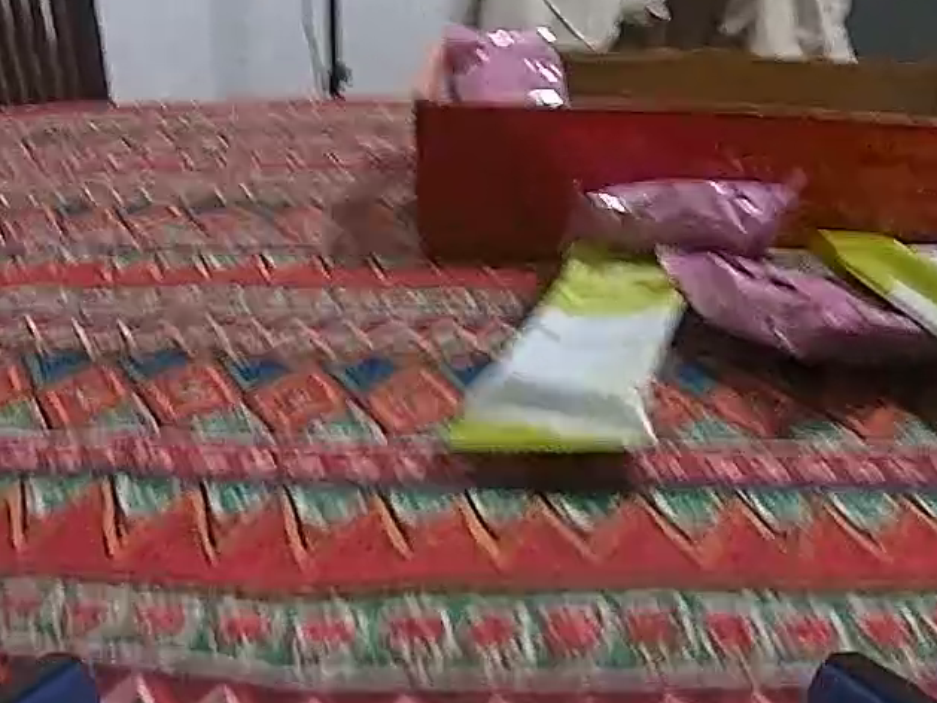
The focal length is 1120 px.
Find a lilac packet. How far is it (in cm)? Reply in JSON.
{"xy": [493, 66], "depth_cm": 61.3}
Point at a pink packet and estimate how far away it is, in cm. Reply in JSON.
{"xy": [691, 213], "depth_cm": 40.2}
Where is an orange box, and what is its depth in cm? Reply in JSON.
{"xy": [924, 152], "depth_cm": 44.5}
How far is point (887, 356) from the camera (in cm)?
35.8
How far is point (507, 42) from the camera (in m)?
0.620
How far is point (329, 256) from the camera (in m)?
0.482
